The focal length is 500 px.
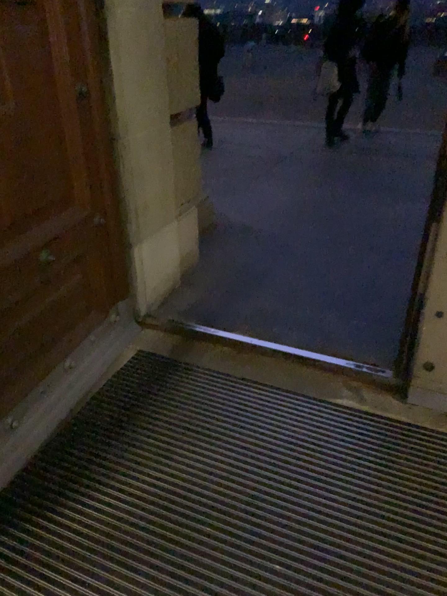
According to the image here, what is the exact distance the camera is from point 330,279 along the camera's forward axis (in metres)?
3.22

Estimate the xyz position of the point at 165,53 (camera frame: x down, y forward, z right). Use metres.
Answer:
(-1.19, 2.47, -0.29)

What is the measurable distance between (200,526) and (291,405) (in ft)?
2.33

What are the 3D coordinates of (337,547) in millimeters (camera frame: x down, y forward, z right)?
(816, 1582, 367)

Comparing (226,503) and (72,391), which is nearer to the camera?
(226,503)

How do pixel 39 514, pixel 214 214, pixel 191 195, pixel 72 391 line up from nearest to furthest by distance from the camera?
pixel 39 514, pixel 72 391, pixel 191 195, pixel 214 214

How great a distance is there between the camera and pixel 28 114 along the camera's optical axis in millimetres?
1674

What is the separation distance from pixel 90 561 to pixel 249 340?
129 cm

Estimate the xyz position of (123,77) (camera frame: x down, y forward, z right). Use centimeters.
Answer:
(-94, 217, -43)

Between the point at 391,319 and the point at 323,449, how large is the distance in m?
1.08

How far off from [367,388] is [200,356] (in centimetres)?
82

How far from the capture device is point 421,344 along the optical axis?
6.76ft

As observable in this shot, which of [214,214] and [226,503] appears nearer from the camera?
[226,503]

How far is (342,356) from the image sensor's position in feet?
7.89

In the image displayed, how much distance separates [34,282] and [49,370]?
1.28 feet

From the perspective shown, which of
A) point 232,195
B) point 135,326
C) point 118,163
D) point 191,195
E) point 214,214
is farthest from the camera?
point 232,195

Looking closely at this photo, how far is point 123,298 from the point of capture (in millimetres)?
2547

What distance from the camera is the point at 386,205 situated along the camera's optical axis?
450cm

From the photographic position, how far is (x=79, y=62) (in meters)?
1.90

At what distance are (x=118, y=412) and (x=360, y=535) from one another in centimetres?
108

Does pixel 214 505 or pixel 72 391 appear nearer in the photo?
pixel 214 505

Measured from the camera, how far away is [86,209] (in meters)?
2.07

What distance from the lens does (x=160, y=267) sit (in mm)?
2820
